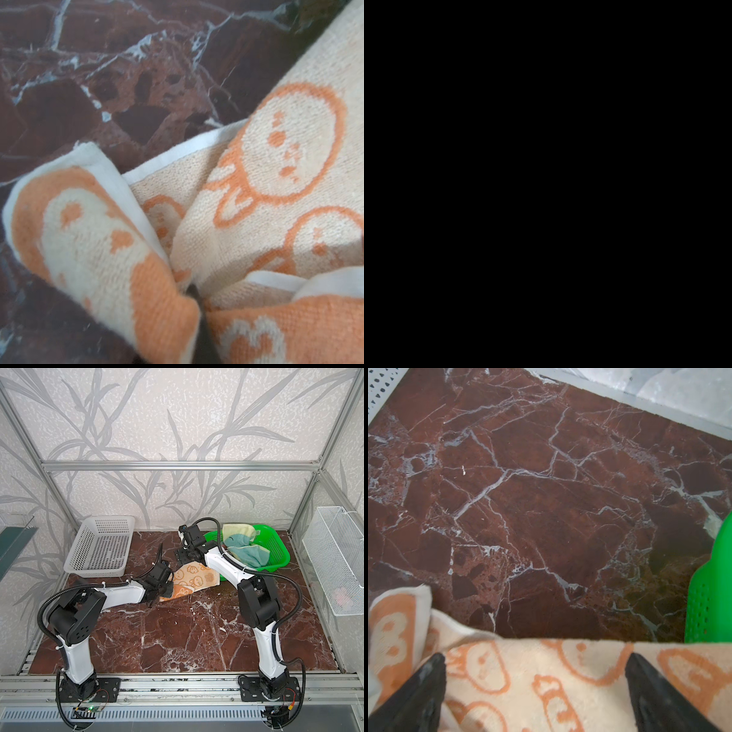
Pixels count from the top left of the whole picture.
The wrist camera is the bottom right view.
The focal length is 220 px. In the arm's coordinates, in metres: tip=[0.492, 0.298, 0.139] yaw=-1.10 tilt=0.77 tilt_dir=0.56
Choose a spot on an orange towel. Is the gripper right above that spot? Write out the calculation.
Orange towel: at (567, 679)
Where the gripper would land: (539, 642)
Error right in the image: about 0.019 m
Error up in the image: about -0.021 m
Image right, in the arm's axes = (cos(yaw), sin(yaw)) = (cos(-1.10), sin(-1.10)) = (0.454, -0.891)
Image up, in the arm's axes = (-sin(yaw), cos(yaw)) = (0.891, 0.454)
Move = error right * image right + error up * image up = 0.019 * (0.454, -0.891) + (-0.021) * (0.891, 0.454) = (-0.010, -0.026) m
New position = tip + move = (0.492, 0.298) + (-0.010, -0.026) = (0.482, 0.272) m
Length of the move = sqrt((-0.010)^2 + (-0.026)^2) = 0.028 m
Lined up (within 0.02 m)? 0.028 >= 0.02, so no
